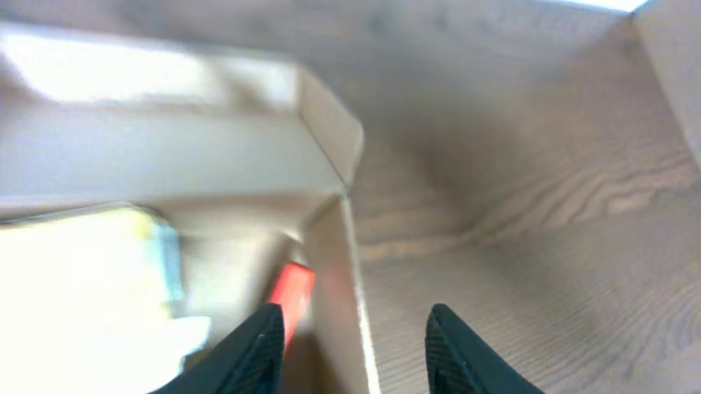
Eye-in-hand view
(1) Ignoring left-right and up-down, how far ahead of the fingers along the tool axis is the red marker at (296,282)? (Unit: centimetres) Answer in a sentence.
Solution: For the fingertips to be even with the red marker at (296,282), the arm must advance 11.6 cm.
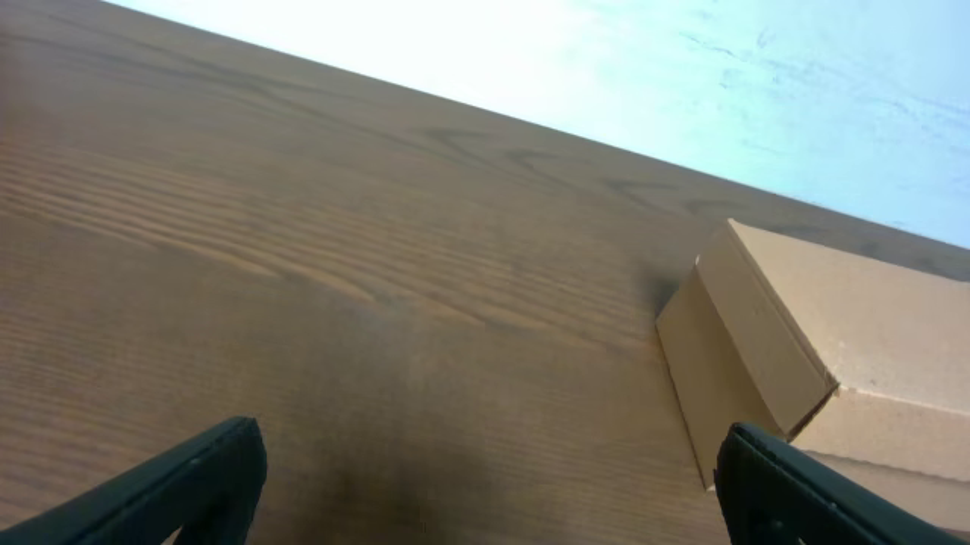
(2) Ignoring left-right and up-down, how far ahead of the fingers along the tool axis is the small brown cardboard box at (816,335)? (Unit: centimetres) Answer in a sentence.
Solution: For the fingertips to be even with the small brown cardboard box at (816,335), the arm must advance 12.7 cm.
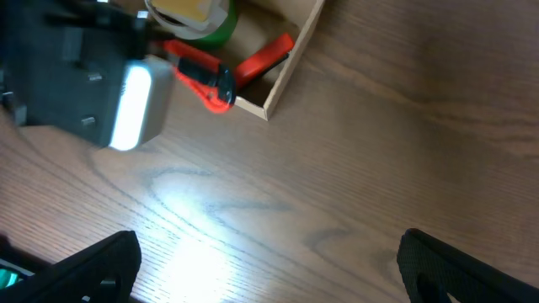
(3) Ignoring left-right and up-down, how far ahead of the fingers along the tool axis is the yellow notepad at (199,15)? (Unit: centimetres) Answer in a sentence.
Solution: For the fingertips to be even with the yellow notepad at (199,15), the arm must advance 22.4 cm.
